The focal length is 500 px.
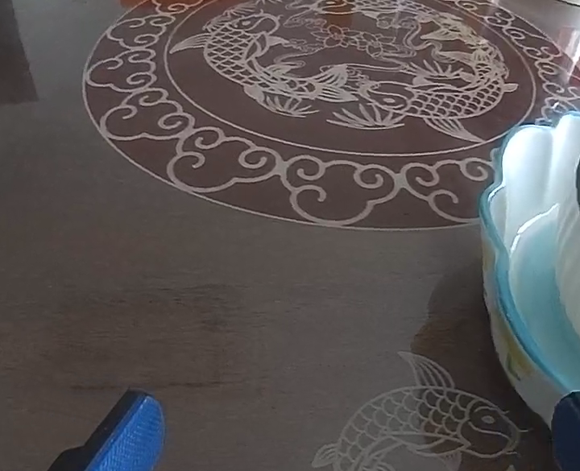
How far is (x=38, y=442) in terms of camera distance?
0.153 meters

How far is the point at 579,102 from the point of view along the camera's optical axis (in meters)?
0.302

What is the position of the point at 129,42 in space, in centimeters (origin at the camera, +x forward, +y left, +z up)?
(31.8, 11.6, 13.5)

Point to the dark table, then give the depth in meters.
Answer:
(26, 228), 0.214 meters

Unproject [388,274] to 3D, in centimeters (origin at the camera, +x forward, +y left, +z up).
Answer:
(20.4, -4.1, -1.6)

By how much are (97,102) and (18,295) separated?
0.133 meters

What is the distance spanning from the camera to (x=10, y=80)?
0.293 metres

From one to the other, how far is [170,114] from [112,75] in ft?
0.211

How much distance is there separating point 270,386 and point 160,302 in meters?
0.056

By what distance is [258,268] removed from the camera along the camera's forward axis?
203 mm

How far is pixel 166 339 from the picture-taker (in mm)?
182

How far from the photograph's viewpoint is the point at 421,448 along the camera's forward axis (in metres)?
0.157

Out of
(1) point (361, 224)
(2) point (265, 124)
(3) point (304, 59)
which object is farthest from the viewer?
(3) point (304, 59)

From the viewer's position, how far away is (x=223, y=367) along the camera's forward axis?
0.175 m

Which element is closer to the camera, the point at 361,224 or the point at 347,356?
the point at 347,356

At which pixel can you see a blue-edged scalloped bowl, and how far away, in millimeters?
[542, 187], 199 millimeters

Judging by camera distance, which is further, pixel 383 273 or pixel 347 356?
pixel 383 273

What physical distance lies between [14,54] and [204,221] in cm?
23.8

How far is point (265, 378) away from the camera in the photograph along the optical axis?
173mm
